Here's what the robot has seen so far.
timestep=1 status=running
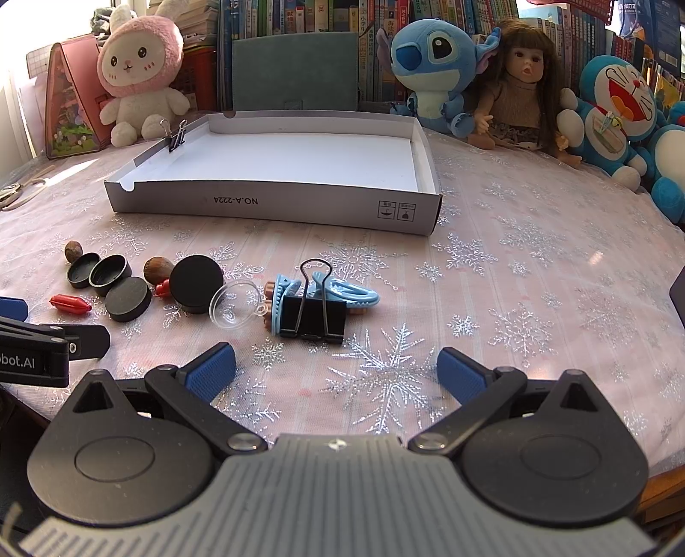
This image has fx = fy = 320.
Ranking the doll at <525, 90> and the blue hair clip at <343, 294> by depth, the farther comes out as the doll.
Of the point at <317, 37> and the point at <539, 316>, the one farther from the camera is the point at <317, 37>.
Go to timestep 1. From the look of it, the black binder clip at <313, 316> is 163 millimeters from the camera.
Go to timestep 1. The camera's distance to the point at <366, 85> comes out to 532 millimeters.
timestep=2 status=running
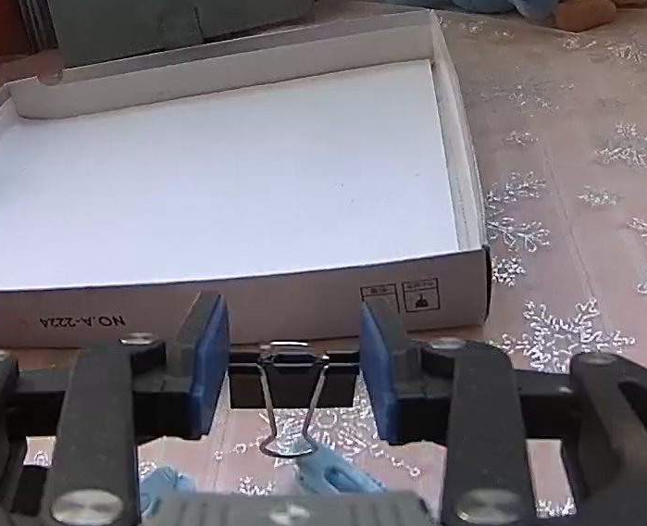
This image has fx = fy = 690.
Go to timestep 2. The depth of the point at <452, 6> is 489 millimeters.
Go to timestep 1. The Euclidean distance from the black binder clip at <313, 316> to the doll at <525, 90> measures 494 millimeters.
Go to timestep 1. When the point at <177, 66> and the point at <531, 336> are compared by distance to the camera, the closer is the point at <531, 336>.
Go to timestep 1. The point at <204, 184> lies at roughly 234 millimeters from the camera.
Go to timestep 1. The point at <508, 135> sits 430 millimeters from the camera.
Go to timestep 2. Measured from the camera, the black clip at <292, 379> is 136 millimeters away.
